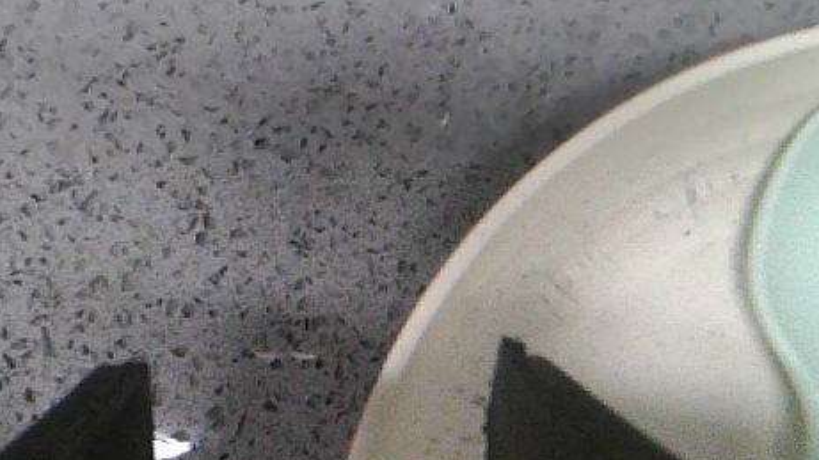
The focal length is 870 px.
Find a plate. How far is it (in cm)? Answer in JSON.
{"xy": [608, 261], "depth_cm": 15.6}
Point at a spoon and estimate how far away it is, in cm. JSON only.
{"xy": [814, 240], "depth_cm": 15.0}
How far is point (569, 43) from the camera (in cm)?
16.8
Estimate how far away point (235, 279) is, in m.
0.166
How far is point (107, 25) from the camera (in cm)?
17.5
